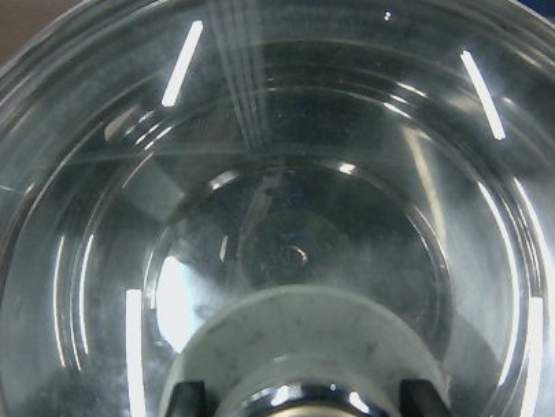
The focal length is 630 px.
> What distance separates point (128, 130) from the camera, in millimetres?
206 millimetres
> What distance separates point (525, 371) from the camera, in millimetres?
231 millimetres
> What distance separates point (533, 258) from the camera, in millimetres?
219 millimetres
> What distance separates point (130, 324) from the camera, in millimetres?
229 millimetres
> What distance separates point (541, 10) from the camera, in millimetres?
304 millimetres
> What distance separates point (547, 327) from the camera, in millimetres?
223 millimetres
